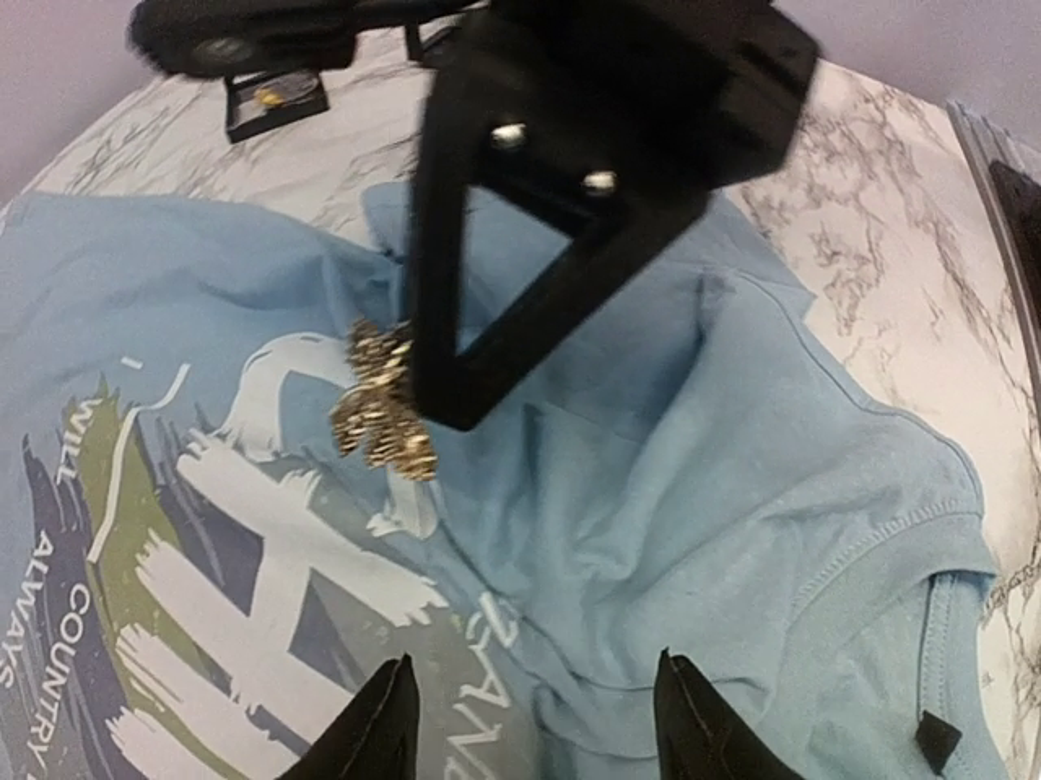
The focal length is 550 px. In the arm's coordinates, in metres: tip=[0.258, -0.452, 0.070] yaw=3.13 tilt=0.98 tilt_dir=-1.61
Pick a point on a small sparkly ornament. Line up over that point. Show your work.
Small sparkly ornament: at (374, 413)
Where the gripper would land: (531, 690)
Gap right in the picture ≈ -0.036 m
Gap up in the picture ≈ 0.058 m
Picture right, in the arm's axes = (cos(yaw), sin(yaw)) = (cos(3.13), sin(3.13)) = (-1.000, 0.012)
Picture up, in the arm's axes = (-sin(yaw), cos(yaw)) = (-0.012, -1.000)
Move = gap right * picture right + gap up * picture up = -0.036 * (-1.000, 0.012) + 0.058 * (-0.012, -1.000) = (0.035, -0.058) m
Goal = tip + move = (0.258, -0.452) + (0.035, -0.058) = (0.293, -0.510) m
Length of the move = sqrt(0.035^2 + (-0.058)^2) = 0.068 m
Already lined up (within 0.02 m)? 0.068 >= 0.02, so no
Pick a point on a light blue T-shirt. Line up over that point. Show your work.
Light blue T-shirt: at (688, 488)
Where the gripper would land: (531, 690)
Gap right in the picture ≈ 0.047 m
Gap up in the picture ≈ 0.056 m
Picture right, in the arm's axes = (cos(yaw), sin(yaw)) = (cos(3.13), sin(3.13)) = (-1.000, 0.012)
Picture up, in the arm's axes = (-sin(yaw), cos(yaw)) = (-0.012, -1.000)
Move = gap right * picture right + gap up * picture up = 0.047 * (-1.000, 0.012) + 0.056 * (-0.012, -1.000) = (-0.048, -0.055) m
Goal = tip + move = (0.258, -0.452) + (-0.048, -0.055) = (0.210, -0.507) m
Length of the move = sqrt((-0.048)^2 + (-0.055)^2) = 0.073 m
Already lined up (within 0.02 m)? 0.073 >= 0.02, so no
